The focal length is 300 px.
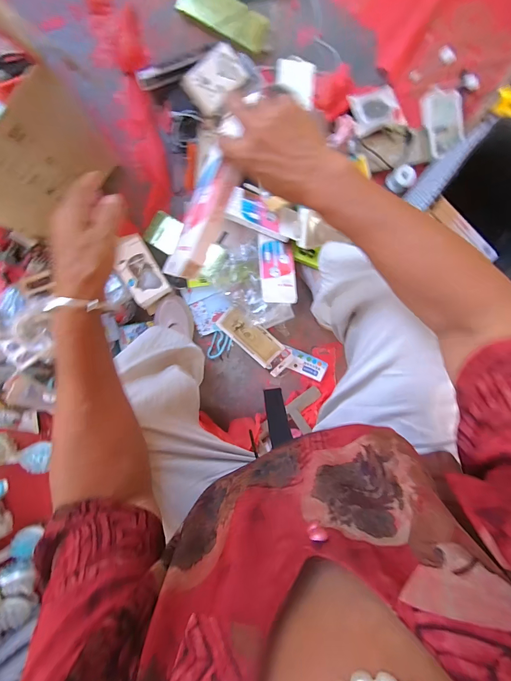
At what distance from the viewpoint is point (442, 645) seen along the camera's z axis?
0.118m

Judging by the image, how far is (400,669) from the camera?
130 millimetres

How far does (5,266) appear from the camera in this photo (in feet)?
2.200

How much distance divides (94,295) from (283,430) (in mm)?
287

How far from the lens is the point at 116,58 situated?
677 millimetres

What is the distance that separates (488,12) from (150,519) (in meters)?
1.254

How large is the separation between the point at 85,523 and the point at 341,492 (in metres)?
0.206

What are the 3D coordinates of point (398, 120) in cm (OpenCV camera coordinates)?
(32.3, -49.9, 68.6)

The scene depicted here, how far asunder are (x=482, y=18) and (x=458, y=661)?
1.208 metres

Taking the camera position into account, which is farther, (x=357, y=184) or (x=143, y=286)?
(x=143, y=286)

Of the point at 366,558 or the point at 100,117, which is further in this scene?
the point at 100,117

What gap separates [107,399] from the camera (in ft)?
0.908

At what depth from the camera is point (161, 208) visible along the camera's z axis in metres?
0.729

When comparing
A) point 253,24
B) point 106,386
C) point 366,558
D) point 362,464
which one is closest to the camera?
point 366,558

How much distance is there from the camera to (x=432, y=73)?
2.445ft

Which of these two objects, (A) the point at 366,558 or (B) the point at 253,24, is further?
(B) the point at 253,24

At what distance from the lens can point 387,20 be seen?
2.373 ft

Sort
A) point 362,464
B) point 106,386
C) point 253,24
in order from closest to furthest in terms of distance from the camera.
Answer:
point 362,464, point 106,386, point 253,24

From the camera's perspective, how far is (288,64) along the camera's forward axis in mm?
696

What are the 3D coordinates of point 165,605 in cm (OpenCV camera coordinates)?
(-5.7, 16.8, 19.2)

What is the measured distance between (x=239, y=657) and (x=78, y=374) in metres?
0.216

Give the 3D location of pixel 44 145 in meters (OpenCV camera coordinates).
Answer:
(-0.363, -0.335, 0.521)

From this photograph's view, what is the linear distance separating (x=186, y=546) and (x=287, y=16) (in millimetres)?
1038
